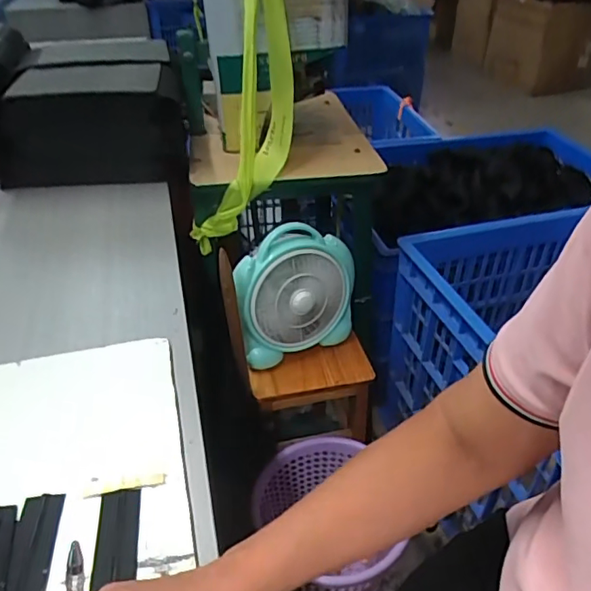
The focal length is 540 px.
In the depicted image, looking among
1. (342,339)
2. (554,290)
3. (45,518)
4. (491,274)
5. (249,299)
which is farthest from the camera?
(491,274)

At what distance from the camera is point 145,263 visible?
2.316 ft

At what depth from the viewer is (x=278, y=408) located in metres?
0.95

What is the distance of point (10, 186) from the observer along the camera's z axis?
854 mm

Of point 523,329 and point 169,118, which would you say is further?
point 169,118

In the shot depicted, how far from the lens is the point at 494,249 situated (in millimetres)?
1106

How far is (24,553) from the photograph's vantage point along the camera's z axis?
38.9 centimetres

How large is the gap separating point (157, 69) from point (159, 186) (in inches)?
7.62

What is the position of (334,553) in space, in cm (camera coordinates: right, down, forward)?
(2.6, 17.4, 36.2)

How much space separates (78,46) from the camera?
42.26 inches

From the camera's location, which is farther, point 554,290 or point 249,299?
point 249,299

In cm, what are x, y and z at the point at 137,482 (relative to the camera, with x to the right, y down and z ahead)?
(-12.8, 15.1, 43.3)

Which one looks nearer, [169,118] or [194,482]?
[194,482]

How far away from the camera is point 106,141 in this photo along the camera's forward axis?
82.7cm

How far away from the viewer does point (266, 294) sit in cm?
92.7

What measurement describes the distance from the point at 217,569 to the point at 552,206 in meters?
1.56

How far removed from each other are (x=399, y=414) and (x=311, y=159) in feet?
2.08

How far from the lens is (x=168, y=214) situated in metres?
0.86

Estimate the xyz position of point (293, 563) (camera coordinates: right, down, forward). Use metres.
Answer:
(-0.002, 0.173, 0.347)

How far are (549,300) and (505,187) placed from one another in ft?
4.64

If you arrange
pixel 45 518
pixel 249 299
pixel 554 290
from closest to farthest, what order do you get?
pixel 554 290 → pixel 45 518 → pixel 249 299

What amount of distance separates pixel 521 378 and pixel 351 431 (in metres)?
0.76

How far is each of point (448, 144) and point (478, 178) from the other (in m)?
0.14
